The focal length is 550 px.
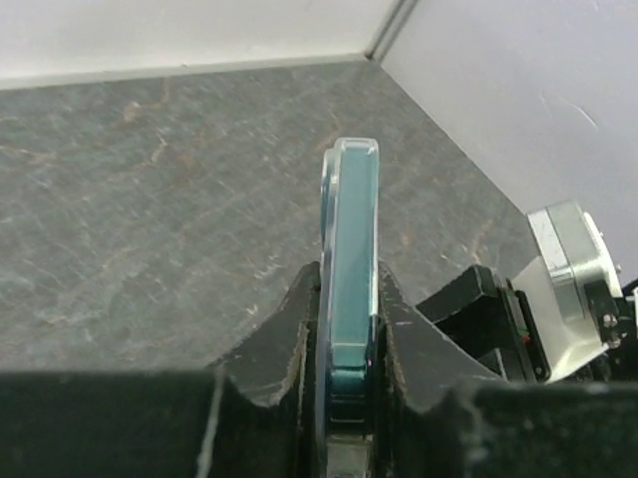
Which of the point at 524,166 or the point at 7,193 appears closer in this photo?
the point at 7,193

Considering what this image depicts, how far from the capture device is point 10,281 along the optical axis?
44.9 cm

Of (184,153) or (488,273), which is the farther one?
(184,153)

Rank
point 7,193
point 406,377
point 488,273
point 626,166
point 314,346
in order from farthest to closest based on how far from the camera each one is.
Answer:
point 626,166 → point 7,193 → point 488,273 → point 314,346 → point 406,377

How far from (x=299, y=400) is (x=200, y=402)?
3.7 cm

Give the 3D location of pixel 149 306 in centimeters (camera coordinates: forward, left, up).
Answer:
(48.5, 14.6, -5.8)

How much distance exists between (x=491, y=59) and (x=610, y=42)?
18.5 centimetres

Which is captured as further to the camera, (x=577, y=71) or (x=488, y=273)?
(x=577, y=71)

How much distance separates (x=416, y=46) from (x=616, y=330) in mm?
818

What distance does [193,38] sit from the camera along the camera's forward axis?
0.71m

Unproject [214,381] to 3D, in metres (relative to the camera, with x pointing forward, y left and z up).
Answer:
(0.043, 0.008, -0.011)

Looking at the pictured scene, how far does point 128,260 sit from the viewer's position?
1.654 ft

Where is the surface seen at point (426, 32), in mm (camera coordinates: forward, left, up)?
(920, -187, 360)

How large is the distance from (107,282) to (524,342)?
0.36m

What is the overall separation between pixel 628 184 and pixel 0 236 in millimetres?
779

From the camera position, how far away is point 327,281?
108mm

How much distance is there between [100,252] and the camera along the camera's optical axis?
0.50 m

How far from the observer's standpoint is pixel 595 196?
79.9 cm

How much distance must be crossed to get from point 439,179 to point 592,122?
24.2 cm

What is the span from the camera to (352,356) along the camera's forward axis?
9.9cm

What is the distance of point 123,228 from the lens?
0.52 meters

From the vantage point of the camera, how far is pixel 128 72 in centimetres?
66.2

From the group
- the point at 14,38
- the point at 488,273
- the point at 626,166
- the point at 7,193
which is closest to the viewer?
the point at 488,273
